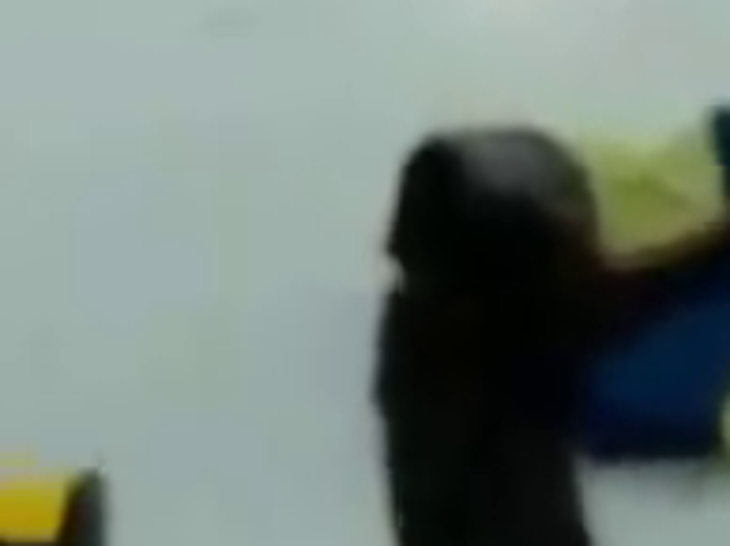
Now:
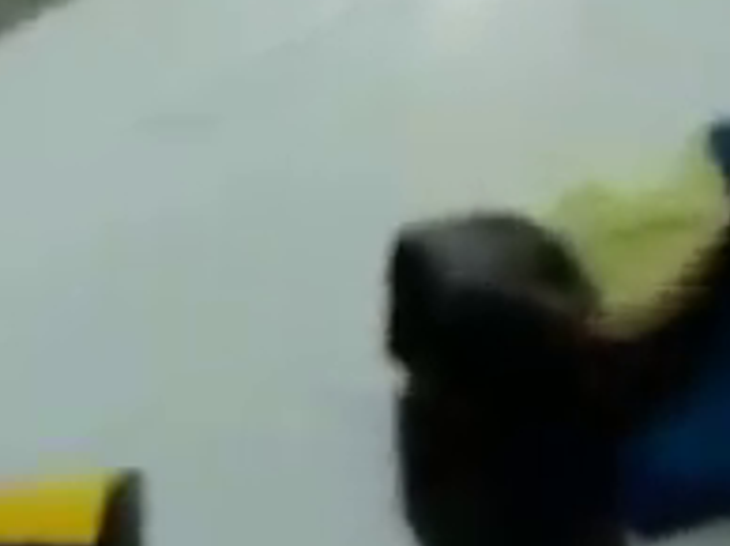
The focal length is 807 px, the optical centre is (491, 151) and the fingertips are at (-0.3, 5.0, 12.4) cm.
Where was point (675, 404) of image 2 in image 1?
[640, 349]
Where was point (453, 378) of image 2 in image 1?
[461, 282]
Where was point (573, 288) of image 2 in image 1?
[585, 210]
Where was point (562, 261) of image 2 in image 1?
[581, 185]
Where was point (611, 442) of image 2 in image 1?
[575, 371]
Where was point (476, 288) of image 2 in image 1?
[511, 195]
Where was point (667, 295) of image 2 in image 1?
[656, 252]
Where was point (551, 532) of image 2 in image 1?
[508, 441]
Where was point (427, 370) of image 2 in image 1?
[427, 272]
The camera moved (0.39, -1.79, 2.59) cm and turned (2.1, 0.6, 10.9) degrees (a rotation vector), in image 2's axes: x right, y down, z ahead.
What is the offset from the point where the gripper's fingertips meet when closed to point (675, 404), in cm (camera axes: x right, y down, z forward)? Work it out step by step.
Match in image 1: (640, 349)
Lens distortion: too large to triangulate
Depth by eye ~ 27.8 cm
Right of the camera ~ 6.7 cm
Down from the camera ~ 9.2 cm
Offset = (right, down, depth) - fingertips = (6.7, 9.2, 27.8) - (-0.3, 5.0, 12.4) = (7.0, 4.2, 15.4) cm
Is that point where the fingertips would close? no
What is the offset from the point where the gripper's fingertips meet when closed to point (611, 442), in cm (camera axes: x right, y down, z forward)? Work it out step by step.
Match in image 1: (575, 371)
Lens distortion: too large to triangulate
Depth by eye ~ 27.1 cm
Right of the camera ~ 4.3 cm
Down from the camera ~ 10.3 cm
Offset = (right, down, depth) - fingertips = (4.3, 10.3, 27.1) - (-0.3, 5.0, 12.4) = (4.6, 5.3, 14.7) cm
Is that point where the fingertips would close? no
